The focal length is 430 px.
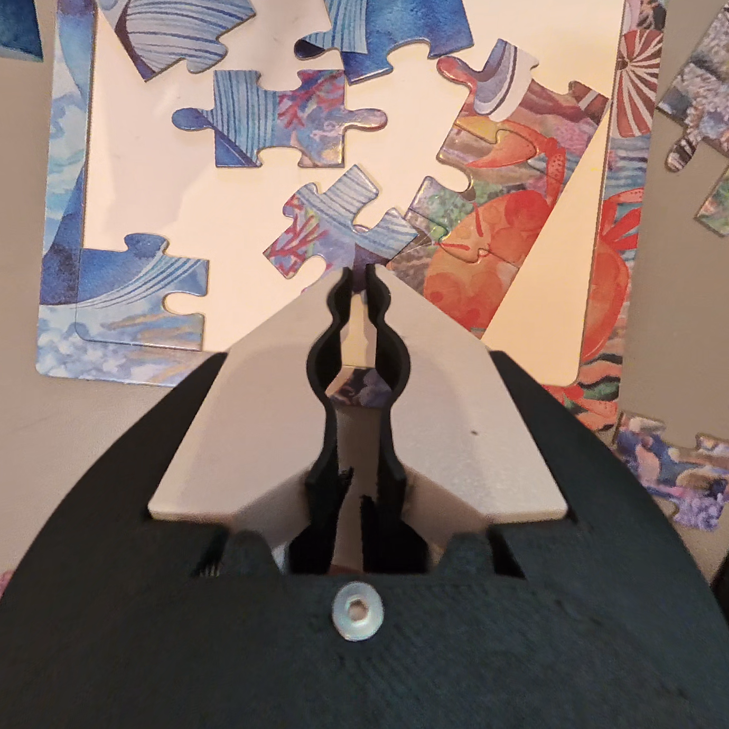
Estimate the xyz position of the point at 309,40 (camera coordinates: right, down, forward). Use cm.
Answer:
(-2.0, -11.7, 13.9)

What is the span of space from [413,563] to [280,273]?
12.0cm

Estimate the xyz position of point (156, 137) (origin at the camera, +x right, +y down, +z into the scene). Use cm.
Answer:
(-7.6, -8.4, 14.6)

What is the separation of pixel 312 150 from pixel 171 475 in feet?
0.400

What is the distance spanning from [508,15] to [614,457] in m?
0.154

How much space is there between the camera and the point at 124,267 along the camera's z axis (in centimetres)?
15.3

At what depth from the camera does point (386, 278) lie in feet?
0.399

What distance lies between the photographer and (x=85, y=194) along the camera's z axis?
5.87 inches

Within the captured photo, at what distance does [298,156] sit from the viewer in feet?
0.482

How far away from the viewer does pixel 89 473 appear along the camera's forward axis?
7.2 centimetres

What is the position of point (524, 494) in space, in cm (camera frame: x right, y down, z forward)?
(2.5, 1.9, 6.9)

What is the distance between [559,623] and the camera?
0.052 meters

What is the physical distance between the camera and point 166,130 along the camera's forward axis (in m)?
0.145

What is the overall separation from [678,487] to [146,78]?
248mm

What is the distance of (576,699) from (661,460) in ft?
0.492

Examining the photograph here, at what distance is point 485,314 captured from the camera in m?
0.157

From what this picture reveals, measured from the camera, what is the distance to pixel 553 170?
0.147 meters
